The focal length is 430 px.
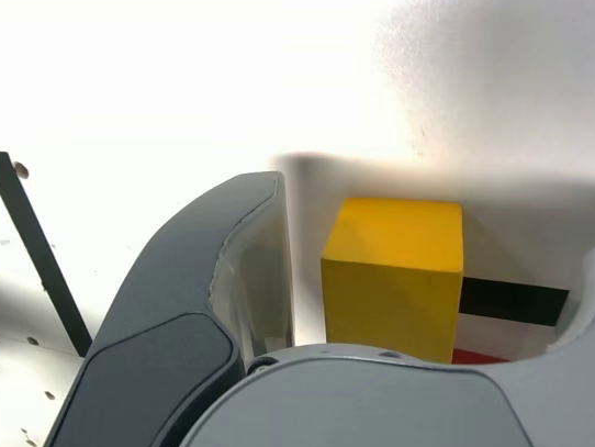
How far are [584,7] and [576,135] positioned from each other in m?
0.04

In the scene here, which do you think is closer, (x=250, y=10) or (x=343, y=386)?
(x=343, y=386)

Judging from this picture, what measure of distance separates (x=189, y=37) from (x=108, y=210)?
97 mm

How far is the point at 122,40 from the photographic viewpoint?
15.3 centimetres

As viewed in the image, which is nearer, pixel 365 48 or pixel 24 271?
pixel 365 48

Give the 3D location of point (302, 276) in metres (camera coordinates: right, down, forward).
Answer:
(0.002, 0.023, 0.189)

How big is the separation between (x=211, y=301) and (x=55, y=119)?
0.495ft

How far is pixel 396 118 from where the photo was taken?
141 millimetres

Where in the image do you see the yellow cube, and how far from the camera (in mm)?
[396, 281], 125 mm

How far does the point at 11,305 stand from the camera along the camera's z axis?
27.7 centimetres

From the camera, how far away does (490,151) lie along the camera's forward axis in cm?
13.8

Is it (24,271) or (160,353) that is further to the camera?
(24,271)

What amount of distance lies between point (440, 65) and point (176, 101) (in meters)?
0.10

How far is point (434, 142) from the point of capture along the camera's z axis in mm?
141

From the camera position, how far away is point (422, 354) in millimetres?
137

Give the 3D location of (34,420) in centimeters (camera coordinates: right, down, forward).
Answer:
(-23.4, 17.5, 37.1)

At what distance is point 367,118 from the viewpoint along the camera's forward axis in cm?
14.3

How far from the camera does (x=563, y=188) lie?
13.8 cm
